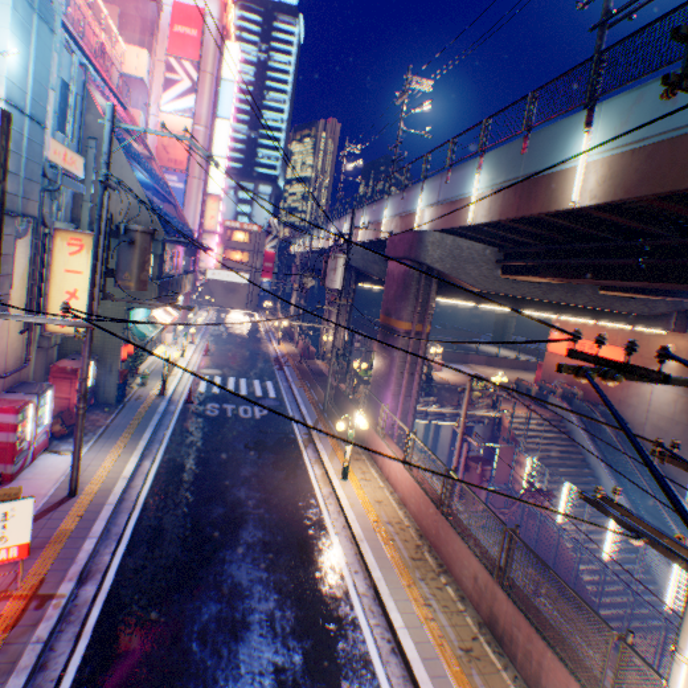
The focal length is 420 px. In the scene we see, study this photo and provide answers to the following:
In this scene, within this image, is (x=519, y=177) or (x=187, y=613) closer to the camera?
(x=187, y=613)

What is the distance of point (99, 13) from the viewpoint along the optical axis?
30732mm

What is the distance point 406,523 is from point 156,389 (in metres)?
13.7

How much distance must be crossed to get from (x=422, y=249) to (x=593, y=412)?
1689 cm

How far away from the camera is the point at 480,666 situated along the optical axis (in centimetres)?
837

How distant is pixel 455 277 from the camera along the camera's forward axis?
18998 millimetres

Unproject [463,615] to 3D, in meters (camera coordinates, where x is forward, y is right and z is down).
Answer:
(9.52, 2.50, 5.69)

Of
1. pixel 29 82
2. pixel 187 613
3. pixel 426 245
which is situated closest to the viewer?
pixel 187 613

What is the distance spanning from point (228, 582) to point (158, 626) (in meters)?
1.65

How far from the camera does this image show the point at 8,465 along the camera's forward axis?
11168mm

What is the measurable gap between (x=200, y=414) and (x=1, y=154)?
47.6ft

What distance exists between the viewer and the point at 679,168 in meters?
8.39

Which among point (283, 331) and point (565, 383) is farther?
point (283, 331)

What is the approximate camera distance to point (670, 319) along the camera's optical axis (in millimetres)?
24138

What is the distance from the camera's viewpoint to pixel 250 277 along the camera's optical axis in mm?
62851

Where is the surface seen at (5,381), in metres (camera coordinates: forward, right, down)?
(11.89, -9.72, 1.05)

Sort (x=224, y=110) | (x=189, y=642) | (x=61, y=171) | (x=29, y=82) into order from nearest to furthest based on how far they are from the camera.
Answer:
(x=189, y=642) → (x=29, y=82) → (x=61, y=171) → (x=224, y=110)

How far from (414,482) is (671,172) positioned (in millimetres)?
9841

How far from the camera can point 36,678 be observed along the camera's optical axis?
22.5ft

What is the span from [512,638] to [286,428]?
39.3 ft

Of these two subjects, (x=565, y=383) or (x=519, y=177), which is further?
(x=565, y=383)

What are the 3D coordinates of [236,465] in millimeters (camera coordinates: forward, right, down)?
(14793, -3740, 4107)

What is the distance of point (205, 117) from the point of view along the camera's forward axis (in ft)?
116
